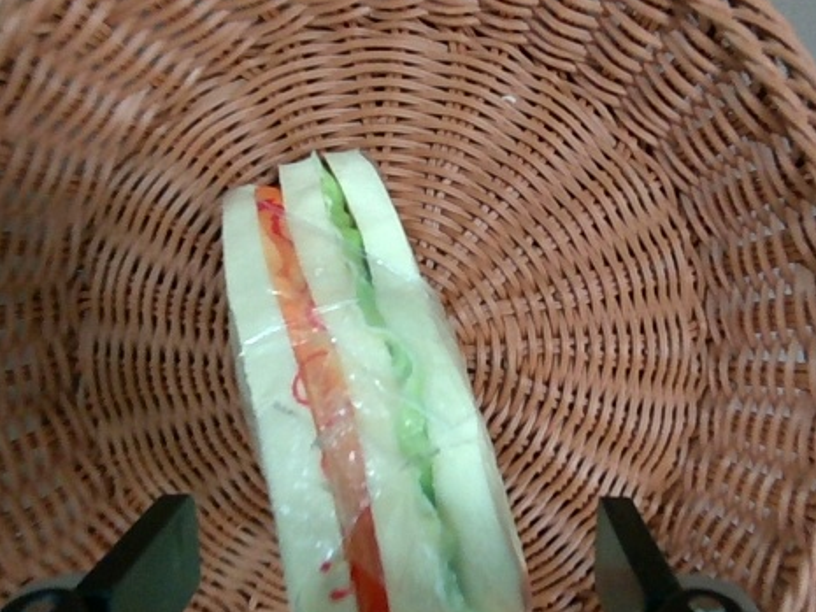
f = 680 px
- In the image, to move the sandwich at (360, 439) to the basket at (674, 265), is the direction down or up?
- Up.
- Would you say the claw sits to the left of the basket at (674, 265)? True or false?
- True.
- The basket at (674, 265) is fixed in place. Closer to the camera or farther from it: which way does the sandwich at (360, 439) have to go to reach it?
- Farther.
